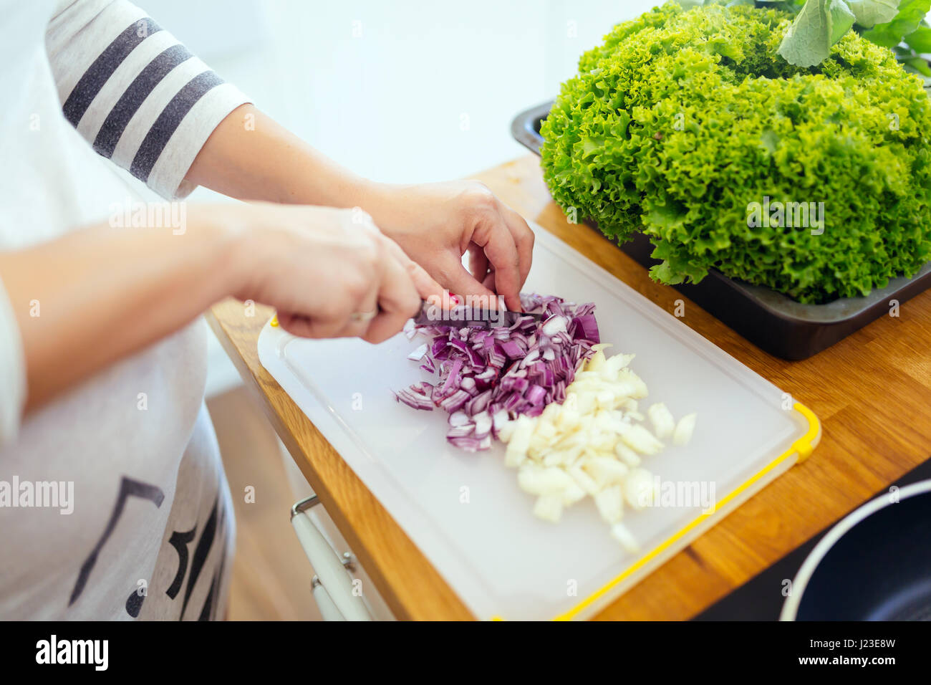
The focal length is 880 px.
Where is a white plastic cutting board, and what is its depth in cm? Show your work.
Position in the image: (492, 498)
Endpoints: (334, 446), (808, 451)
Apparent span = √((808 - 334)² + (451 - 446)²) = 474 px
Physical span ≈ 28.4 cm
Depth = focal length · physical span / apparent span = 880 · 28.4 / 474 = 52.7 cm
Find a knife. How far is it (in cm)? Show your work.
Position in the image: (469, 316)
Endpoints: (415, 316), (543, 318)
Apparent span = √((543 - 415)² + (318 - 316)²) = 128 px
Physical span ≈ 8.3 cm
Depth = focal length · physical span / apparent span = 880 · 8.3 / 128 = 57.1 cm
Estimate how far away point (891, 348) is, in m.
0.564
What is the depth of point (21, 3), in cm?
43.4
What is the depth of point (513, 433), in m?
0.523
